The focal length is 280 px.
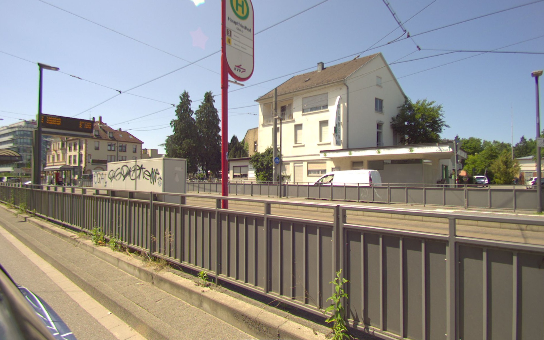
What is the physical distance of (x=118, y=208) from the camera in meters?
4.55

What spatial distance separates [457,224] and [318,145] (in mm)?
19319

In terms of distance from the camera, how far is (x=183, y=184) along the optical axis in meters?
4.08

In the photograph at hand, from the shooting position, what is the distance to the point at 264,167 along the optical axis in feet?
103

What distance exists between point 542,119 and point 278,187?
37.5ft

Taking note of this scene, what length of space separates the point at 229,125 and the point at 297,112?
26.8 m

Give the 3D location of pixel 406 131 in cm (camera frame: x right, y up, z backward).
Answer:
(1409, 368, -2875)

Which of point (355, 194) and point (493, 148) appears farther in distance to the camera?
point (493, 148)

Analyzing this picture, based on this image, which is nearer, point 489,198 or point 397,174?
point 489,198

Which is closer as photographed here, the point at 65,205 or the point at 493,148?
the point at 65,205

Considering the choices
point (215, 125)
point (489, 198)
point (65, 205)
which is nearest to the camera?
point (65, 205)

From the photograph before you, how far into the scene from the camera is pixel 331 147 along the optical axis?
26.7 m

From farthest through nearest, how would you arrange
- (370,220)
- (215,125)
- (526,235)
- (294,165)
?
(215,125)
(294,165)
(370,220)
(526,235)

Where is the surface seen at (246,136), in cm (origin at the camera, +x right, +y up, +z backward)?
(-497, 729, -6542)

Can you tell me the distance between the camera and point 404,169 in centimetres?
2252

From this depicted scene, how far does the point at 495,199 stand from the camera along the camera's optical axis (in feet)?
33.7

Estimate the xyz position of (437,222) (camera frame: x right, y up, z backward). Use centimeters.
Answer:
(540, -165, -900)

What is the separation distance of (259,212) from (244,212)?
648 mm

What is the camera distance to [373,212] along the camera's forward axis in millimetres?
10357

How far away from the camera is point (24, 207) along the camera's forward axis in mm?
9261

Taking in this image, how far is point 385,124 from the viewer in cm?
2982

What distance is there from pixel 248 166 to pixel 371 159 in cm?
1460

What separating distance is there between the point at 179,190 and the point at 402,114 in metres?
29.4
